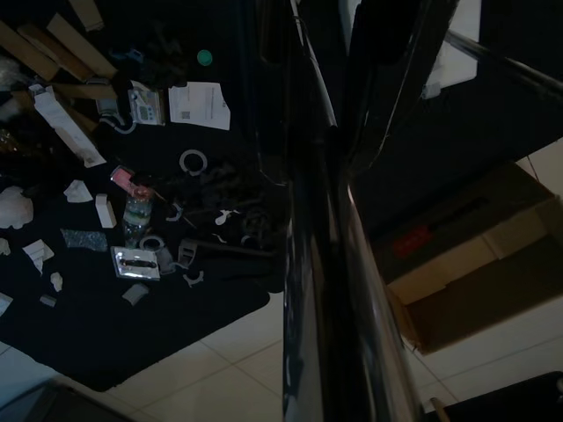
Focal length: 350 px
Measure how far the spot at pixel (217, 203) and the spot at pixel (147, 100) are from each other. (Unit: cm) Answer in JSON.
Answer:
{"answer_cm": 26.0}
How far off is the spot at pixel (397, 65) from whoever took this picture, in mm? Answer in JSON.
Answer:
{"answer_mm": 65}
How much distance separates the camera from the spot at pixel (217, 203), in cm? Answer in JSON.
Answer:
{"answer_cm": 82.5}
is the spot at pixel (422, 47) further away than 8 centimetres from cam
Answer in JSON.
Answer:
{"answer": false}
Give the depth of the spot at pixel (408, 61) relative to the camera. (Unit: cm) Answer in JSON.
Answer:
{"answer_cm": 6.5}
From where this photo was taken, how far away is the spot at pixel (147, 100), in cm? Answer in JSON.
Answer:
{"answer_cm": 73.5}
